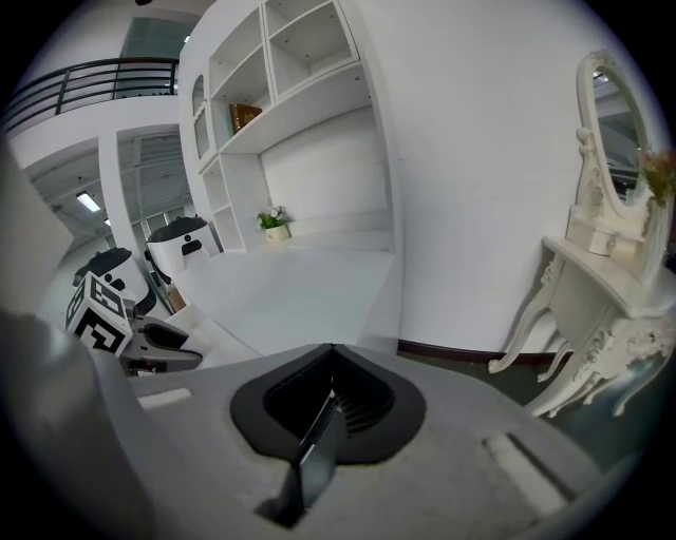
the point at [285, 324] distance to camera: 24.4 cm
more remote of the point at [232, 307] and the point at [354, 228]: the point at [354, 228]
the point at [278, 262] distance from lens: 52.1 cm
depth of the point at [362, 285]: 31.3 cm
